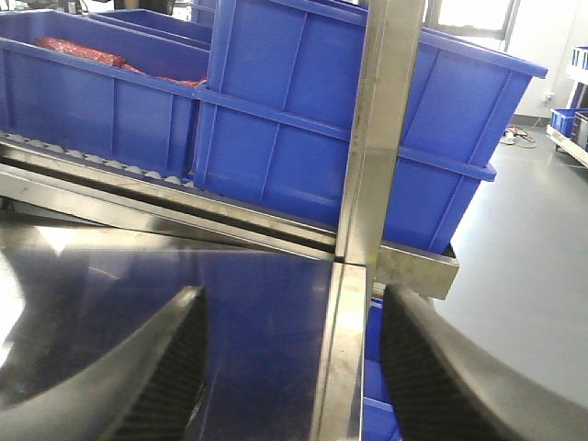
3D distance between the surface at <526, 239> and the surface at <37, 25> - 257.6 cm
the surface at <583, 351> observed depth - 178.0 cm
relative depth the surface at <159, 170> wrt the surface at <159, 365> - 74.0 cm
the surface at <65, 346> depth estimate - 46.9 cm
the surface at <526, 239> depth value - 263.2 cm
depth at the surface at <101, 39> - 103.3 cm
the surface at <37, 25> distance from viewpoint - 98.3 cm
